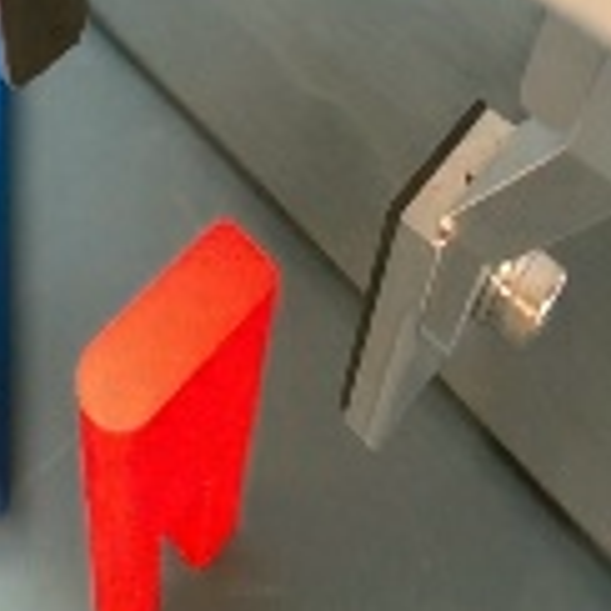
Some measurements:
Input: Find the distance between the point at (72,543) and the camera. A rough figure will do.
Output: 247 mm
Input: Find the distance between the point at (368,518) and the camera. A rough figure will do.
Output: 273 mm
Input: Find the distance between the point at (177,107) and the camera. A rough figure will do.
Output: 349 mm
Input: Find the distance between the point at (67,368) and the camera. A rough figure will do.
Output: 278 mm
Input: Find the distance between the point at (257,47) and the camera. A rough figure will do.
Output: 326 mm
